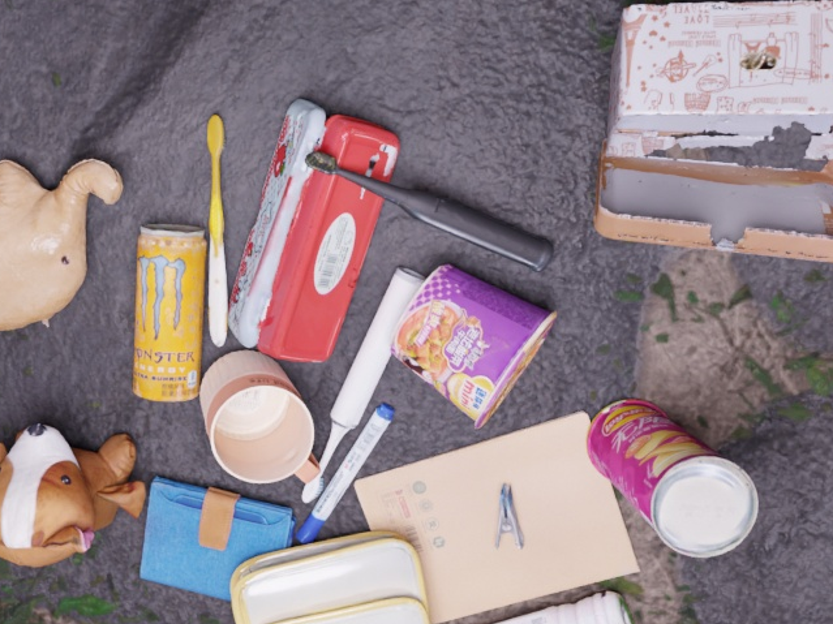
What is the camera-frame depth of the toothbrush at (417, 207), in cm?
92.7
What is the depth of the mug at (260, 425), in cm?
99.3
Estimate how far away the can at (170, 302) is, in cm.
101.9
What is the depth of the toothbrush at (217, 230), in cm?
100.1
